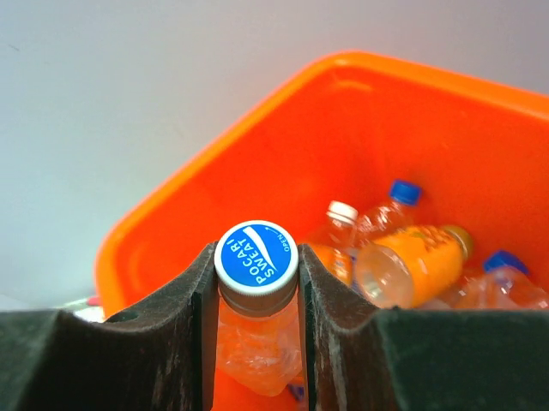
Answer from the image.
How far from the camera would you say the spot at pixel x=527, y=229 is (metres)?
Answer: 0.258
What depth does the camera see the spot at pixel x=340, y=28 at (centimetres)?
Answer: 35.8
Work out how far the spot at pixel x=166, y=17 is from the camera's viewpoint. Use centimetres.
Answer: 33.8
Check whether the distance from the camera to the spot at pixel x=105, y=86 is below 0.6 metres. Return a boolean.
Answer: True
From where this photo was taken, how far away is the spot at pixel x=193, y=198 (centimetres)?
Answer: 30.4
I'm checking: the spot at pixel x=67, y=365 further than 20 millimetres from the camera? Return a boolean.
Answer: True
